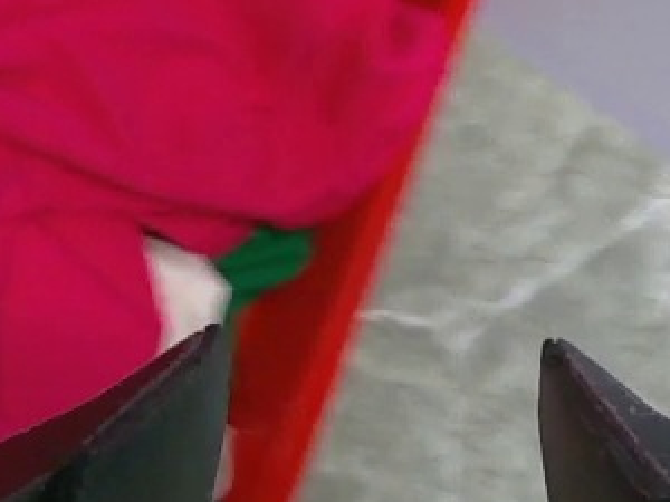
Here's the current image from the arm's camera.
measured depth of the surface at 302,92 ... 32.4 centimeters
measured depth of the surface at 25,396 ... 26.5 centimeters
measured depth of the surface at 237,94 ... 31.0 centimeters
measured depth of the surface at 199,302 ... 30.2 centimeters
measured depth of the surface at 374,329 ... 41.4 centimeters
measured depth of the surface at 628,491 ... 8.4 centimeters
